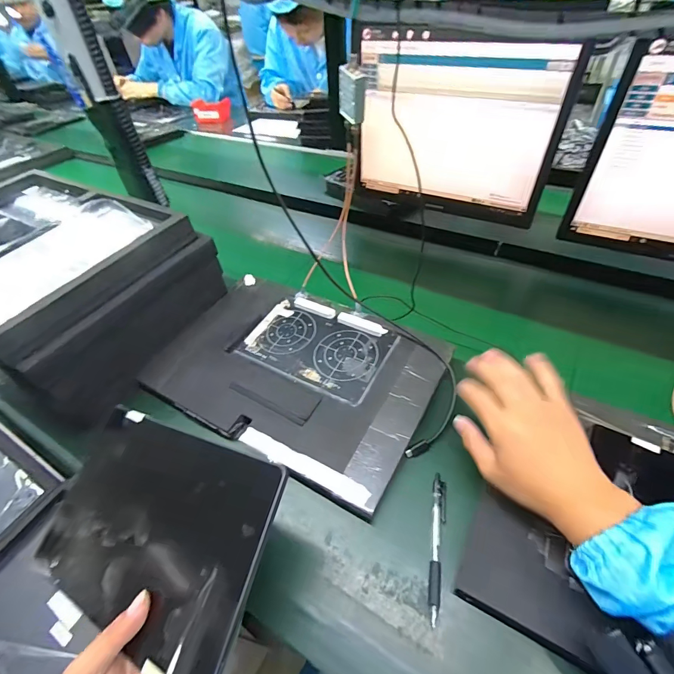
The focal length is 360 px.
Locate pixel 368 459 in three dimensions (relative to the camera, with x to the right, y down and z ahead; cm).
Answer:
(3.7, 14.1, 41.9)

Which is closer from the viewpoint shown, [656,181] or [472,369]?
[472,369]

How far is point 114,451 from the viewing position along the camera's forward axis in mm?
379

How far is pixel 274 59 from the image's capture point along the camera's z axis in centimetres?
144.0

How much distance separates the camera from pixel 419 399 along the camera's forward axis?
0.464 metres

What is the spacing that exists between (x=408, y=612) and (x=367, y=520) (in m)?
0.086

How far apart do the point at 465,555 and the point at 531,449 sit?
132 mm

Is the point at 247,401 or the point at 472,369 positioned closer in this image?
the point at 472,369

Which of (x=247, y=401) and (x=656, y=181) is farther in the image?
(x=656, y=181)

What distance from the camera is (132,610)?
278 mm

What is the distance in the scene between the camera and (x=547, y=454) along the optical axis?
0.324 meters

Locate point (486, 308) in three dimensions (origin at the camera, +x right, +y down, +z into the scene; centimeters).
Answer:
(31.2, -6.0, 76.0)

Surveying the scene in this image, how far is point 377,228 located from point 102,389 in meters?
0.634

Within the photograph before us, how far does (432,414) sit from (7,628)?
51.8 cm

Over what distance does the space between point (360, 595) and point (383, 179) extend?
73.0 cm

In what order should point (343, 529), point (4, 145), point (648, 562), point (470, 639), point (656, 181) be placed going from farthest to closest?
point (4, 145), point (656, 181), point (343, 529), point (470, 639), point (648, 562)

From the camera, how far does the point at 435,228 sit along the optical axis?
797 mm

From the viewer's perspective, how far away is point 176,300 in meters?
0.539

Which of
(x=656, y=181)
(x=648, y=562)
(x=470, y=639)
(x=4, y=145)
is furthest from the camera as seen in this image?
(x=4, y=145)

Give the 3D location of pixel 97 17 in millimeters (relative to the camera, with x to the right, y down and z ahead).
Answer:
(-319, -425, 484)

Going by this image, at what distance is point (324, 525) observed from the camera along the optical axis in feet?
1.310

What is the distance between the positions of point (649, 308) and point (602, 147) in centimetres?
27.4

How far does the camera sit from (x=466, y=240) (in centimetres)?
77.1
